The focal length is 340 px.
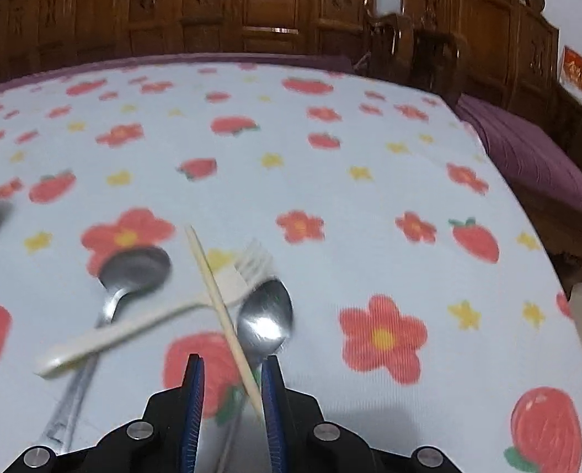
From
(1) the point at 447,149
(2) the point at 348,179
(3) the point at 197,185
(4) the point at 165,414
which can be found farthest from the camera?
(1) the point at 447,149

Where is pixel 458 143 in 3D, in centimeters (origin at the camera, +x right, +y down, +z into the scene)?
(22.8, -13.0, 40.8)

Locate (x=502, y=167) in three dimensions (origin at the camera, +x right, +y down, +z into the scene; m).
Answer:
(0.488, -0.171, 0.660)

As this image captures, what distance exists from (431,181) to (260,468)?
0.291 metres

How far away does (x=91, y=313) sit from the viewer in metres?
0.169

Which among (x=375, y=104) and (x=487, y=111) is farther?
(x=487, y=111)

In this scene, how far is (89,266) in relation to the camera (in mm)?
194

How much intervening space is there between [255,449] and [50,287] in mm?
163

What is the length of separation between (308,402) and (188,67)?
0.609 m

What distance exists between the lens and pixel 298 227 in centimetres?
24.0

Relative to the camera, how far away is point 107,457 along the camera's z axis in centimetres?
5.4

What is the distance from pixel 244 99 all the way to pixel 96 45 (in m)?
1.123

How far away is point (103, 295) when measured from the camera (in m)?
0.179

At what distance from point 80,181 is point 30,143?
0.543 ft

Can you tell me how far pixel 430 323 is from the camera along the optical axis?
7.56 inches

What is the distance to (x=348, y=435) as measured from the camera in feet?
0.236

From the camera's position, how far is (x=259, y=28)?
1039mm

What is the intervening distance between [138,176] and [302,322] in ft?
0.636

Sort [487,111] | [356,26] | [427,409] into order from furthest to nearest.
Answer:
[356,26] → [487,111] → [427,409]

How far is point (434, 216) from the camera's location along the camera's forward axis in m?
0.274

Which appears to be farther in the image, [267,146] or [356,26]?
[356,26]

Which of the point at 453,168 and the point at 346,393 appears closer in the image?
the point at 346,393

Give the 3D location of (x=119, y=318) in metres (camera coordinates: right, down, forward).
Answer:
(-0.096, 0.045, 0.170)
